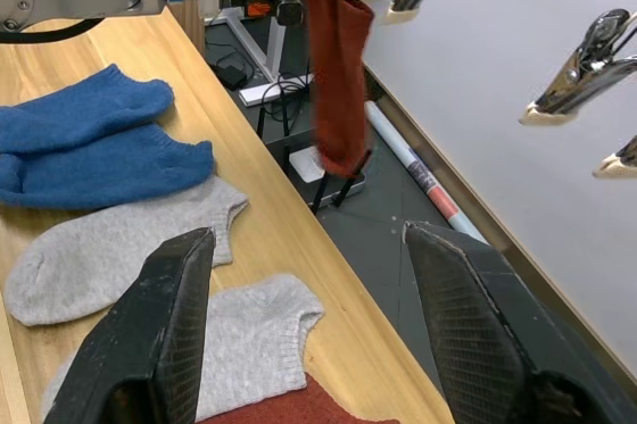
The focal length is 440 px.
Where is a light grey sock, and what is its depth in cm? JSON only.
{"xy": [84, 262], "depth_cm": 32.5}
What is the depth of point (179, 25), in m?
0.541
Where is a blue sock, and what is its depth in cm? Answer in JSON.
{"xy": [107, 102], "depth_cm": 43.5}
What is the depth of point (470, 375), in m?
0.072
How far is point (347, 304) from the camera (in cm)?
32.5
